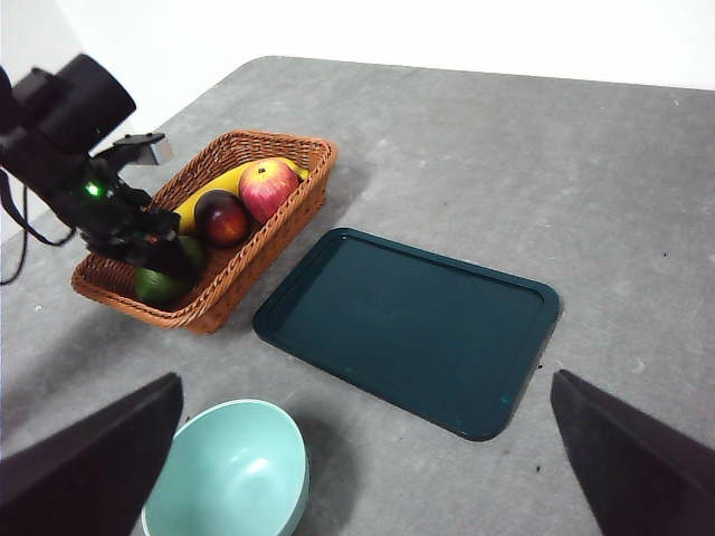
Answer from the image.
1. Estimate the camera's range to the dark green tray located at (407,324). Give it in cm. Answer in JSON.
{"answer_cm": 47.2}
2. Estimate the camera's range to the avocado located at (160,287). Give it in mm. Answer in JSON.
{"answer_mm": 517}
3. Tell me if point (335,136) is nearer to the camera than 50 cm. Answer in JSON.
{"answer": false}
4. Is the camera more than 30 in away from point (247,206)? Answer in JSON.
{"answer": false}
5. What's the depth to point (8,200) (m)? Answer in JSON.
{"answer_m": 0.425}
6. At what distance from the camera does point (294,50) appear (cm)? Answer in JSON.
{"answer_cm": 94.2}
